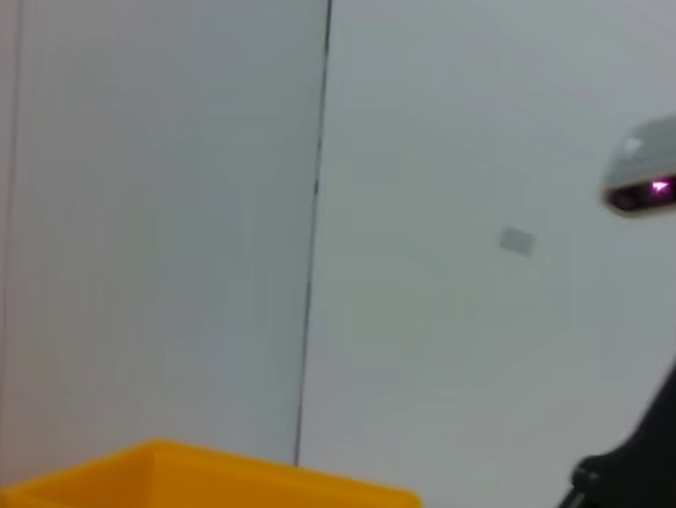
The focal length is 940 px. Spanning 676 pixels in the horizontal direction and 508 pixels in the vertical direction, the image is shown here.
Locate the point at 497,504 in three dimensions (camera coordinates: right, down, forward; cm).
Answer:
(14.5, 22.9, 86.8)

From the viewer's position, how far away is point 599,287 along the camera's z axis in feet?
2.725

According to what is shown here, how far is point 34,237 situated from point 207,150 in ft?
0.623

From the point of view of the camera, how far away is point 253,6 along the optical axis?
2.493ft

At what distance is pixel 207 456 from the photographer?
0.594 metres

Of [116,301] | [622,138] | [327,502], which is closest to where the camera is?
[327,502]

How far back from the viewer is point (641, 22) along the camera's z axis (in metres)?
0.813

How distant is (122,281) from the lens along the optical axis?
2.100 feet

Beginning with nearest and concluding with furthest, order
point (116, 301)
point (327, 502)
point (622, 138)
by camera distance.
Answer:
point (327, 502) < point (116, 301) < point (622, 138)

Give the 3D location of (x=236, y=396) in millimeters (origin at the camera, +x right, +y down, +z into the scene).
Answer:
(-86, 121, 791)

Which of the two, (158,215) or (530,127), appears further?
(530,127)

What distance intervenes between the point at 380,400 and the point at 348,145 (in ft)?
0.820

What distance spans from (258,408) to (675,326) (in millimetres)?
360

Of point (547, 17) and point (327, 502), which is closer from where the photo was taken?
point (327, 502)

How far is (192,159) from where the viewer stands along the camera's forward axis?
0.701 meters

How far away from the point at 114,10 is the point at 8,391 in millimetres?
253

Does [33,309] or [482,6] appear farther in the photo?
[482,6]

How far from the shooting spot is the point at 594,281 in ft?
2.731

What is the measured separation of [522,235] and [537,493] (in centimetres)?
23.1

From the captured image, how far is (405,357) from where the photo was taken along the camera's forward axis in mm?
901

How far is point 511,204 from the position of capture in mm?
859

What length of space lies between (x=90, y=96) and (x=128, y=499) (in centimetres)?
25.3

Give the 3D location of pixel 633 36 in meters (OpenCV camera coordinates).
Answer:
(0.249, -0.184, 0.816)
